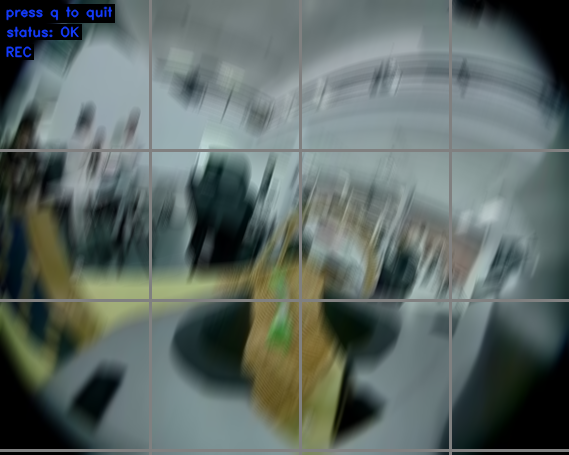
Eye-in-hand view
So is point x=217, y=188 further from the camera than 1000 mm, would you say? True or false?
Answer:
false
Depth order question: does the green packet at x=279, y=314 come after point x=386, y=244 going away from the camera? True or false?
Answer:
false
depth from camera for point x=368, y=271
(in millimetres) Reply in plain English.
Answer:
It's 119 mm away.
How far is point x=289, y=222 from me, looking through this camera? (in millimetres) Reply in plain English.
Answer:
It's about 191 mm away.
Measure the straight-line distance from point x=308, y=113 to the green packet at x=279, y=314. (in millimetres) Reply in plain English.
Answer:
Straight line: 3082 mm.
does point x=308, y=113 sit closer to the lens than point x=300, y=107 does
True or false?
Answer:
true
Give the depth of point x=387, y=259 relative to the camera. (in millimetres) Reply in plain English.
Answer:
The depth is 1387 mm.
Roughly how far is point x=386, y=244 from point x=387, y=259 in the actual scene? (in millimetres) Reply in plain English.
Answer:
My estimate is 240 mm.
